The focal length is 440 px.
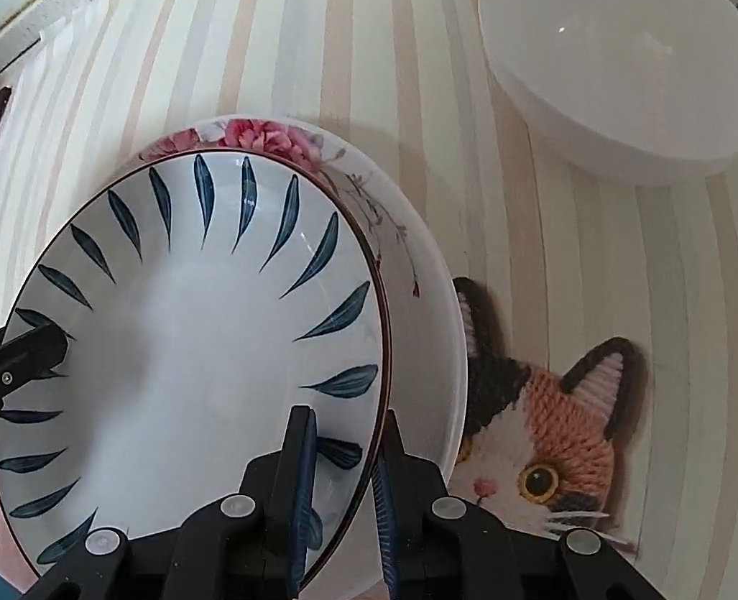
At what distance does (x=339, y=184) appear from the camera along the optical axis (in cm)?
14.2

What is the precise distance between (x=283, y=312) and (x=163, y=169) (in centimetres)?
8.0

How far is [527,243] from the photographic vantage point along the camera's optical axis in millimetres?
165

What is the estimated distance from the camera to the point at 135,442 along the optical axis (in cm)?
15.1

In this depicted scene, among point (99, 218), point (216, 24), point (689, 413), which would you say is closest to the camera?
point (689, 413)

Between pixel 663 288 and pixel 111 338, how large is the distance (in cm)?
22.6

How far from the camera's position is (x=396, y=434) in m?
0.104

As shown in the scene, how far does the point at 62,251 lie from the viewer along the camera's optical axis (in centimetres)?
16.3

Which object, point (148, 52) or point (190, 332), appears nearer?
point (190, 332)

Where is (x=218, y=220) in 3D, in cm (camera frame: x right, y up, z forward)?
(-5.5, 2.9, 15.4)

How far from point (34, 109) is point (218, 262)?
0.329 meters

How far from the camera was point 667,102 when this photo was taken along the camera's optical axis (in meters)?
0.156

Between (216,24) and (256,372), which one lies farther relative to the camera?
(216,24)

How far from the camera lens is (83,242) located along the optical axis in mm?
165

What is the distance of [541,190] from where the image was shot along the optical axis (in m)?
0.167

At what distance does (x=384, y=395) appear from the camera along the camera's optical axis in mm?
109

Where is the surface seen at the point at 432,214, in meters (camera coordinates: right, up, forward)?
(0.026, 0.035, 0.177)

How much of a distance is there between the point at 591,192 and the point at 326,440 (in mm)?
139

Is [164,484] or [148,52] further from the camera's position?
[148,52]

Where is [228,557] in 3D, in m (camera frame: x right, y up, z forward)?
(-0.023, -0.043, 0.062)

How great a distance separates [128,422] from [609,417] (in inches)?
7.39

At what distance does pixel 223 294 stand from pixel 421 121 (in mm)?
114

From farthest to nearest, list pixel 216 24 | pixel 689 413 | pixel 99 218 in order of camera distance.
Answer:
pixel 216 24, pixel 99 218, pixel 689 413
